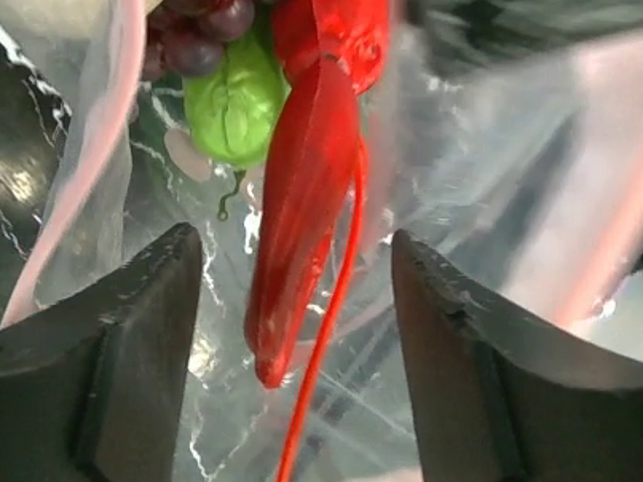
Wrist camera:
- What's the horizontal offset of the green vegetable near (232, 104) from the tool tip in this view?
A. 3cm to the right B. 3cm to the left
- B
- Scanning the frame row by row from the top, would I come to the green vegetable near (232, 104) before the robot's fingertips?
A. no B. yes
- B
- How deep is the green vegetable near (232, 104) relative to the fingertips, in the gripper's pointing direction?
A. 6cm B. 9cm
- B
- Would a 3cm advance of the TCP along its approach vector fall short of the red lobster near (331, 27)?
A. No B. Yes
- B
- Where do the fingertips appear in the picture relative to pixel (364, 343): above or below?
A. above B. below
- A
